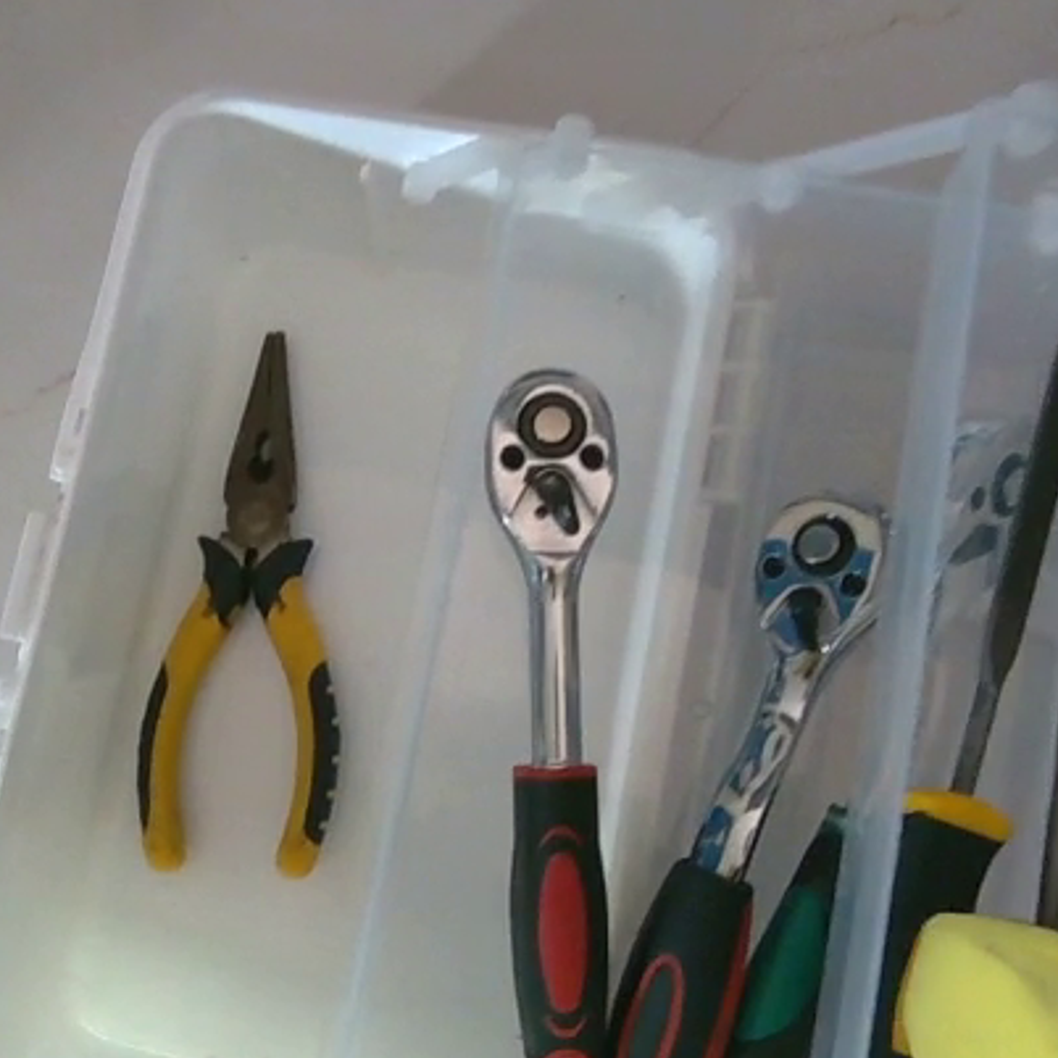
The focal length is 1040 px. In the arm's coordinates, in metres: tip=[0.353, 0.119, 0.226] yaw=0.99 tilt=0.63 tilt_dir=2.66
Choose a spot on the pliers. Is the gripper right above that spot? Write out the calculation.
Pliers: at (259, 514)
Going straight down, the gripper lands at: (442, 831)
Gap right in the image ≈ -0.053 m
Gap up in the image ≈ 0.092 m
Image right, in the arm's axes = (cos(yaw), sin(yaw)) = (cos(0.99), sin(0.99)) = (0.549, 0.836)
Image up, in the arm's axes = (-sin(yaw), cos(yaw)) = (-0.836, 0.549)
Move = gap right × image right + gap up × image up = -0.053 × (0.549, 0.836) + 0.092 × (-0.836, 0.549) = (-0.106, 0.006) m
New position = tip + move = (0.353, 0.119) + (-0.106, 0.006) = (0.247, 0.125) m
Length of the move = √((-0.106)² + 0.006²) = 0.106 m
Lined up (within 0.02 m)? 0.106 ≥ 0.02, so no
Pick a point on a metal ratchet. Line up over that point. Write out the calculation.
Metal ratchet: at (548, 730)
Going straight down, the gripper lands at: (442, 831)
Gap right in the image ≈ 0.024 m
Gap up in the image ≈ 0.025 m
Image right, in the arm's axes = (cos(yaw), sin(yaw)) = (cos(0.99), sin(0.99)) = (0.549, 0.836)
Image up, in the arm's axes = (-sin(yaw), cos(yaw)) = (-0.836, 0.549)
Move = gap right × image right + gap up × image up = 0.024 × (0.549, 0.836) + 0.025 × (-0.836, 0.549) = (-0.008, 0.034) m
New position = tip + move = (0.353, 0.119) + (-0.008, 0.034) = (0.345, 0.153) m
Length of the move = √((-0.008)² + 0.034²) = 0.035 m
Lined up before moving (within 0.02 m)? 0.035 ≥ 0.02, so no
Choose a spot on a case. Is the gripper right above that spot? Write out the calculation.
Case: at (6, 832)
Going straight down, the gripper lands at: (442, 831)
Gap right in the image ≈ -0.103 m
Gap up in the image ≈ 0.002 m
Image right, in the arm's axes = (cos(yaw), sin(yaw)) = (cos(0.99), sin(0.99)) = (0.549, 0.836)
Image up, in the arm's axes = (-sin(yaw), cos(yaw)) = (-0.836, 0.549)
Move = gap right × image right + gap up × image up = -0.103 × (0.549, 0.836) + 0.002 × (-0.836, 0.549) = (-0.058, -0.085) m
New position = tip + move = (0.353, 0.119) + (-0.058, -0.085) = (0.295, 0.034) m
Length of the move = √((-0.058)² + (-0.085)²) = 0.103 m
Lined up (within 0.02 m)? 0.103 ≥ 0.02, so no
